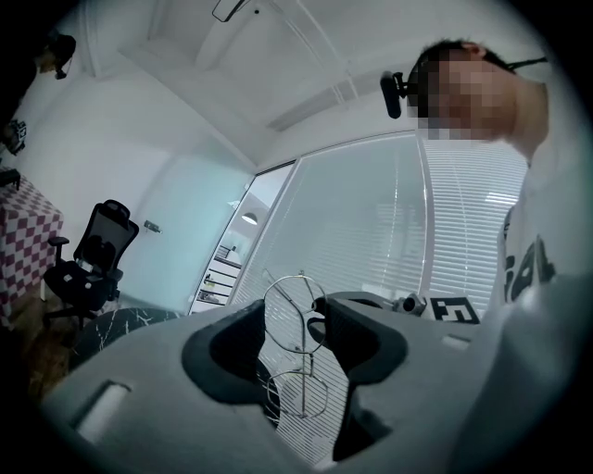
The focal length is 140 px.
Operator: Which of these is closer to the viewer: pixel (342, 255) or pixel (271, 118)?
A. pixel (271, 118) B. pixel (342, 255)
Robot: B. pixel (342, 255)
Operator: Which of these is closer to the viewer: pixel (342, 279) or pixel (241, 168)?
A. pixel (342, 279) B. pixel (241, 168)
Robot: A. pixel (342, 279)
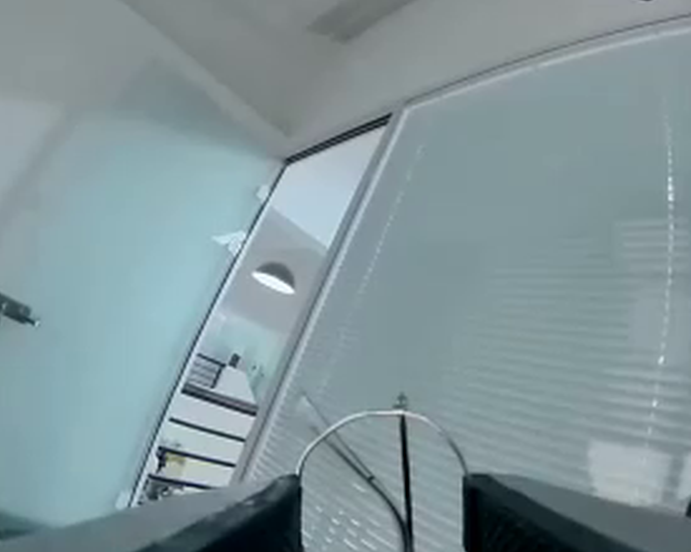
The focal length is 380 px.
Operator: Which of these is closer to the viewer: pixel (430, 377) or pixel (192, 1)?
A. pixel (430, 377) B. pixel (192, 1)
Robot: A. pixel (430, 377)
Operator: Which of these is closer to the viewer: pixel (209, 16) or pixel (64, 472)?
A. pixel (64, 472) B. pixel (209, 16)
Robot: A. pixel (64, 472)
